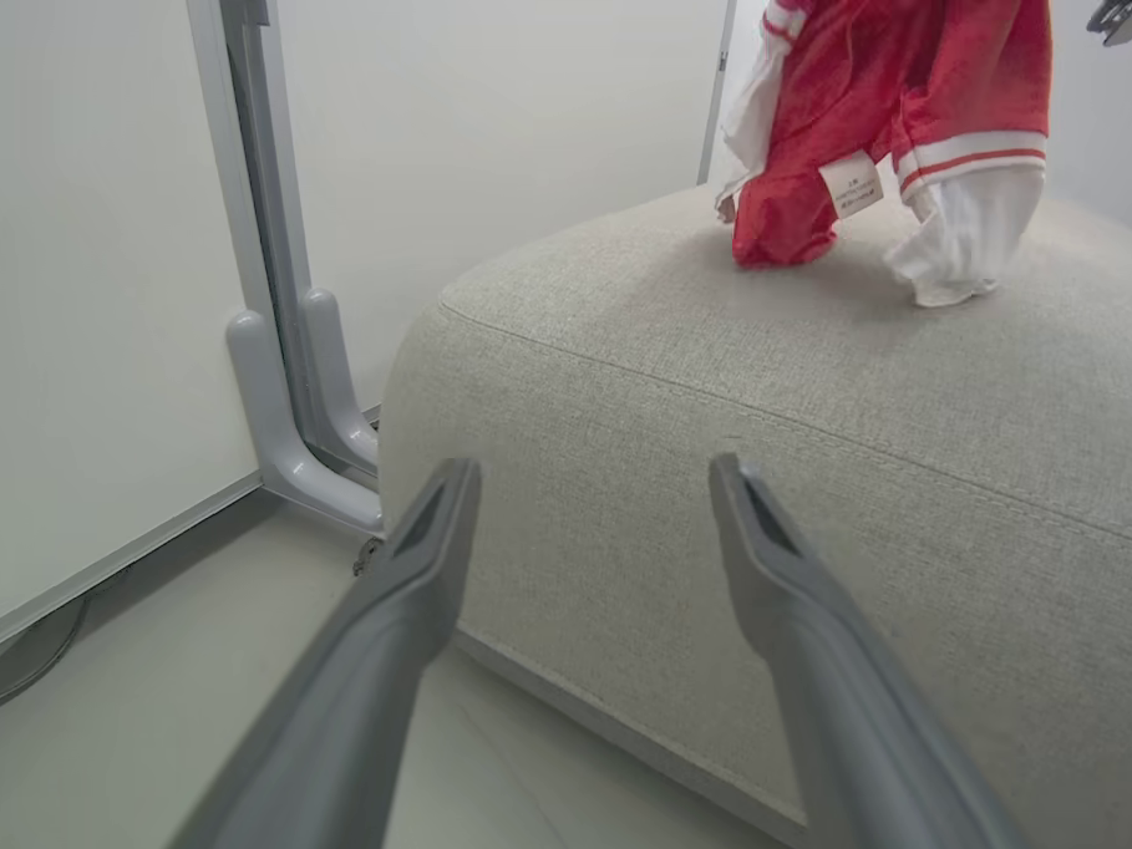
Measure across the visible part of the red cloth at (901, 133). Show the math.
True size ≈ 12.8 cm
Edge pixels: (771, 133), (1046, 133)
Size in the image = 1046 - 771 = 275 px
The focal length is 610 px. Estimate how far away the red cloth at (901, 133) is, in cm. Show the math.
Depth = focal length × true size / size in the image = 610 × 12.8 / 275 = 28.4 cm
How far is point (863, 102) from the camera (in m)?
0.302
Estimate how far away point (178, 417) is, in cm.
51.7
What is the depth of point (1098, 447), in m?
0.250
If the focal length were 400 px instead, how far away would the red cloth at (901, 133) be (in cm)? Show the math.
Depth = focal length × true size / size in the image = 400 × 12.8 / 275 = 18.6 cm
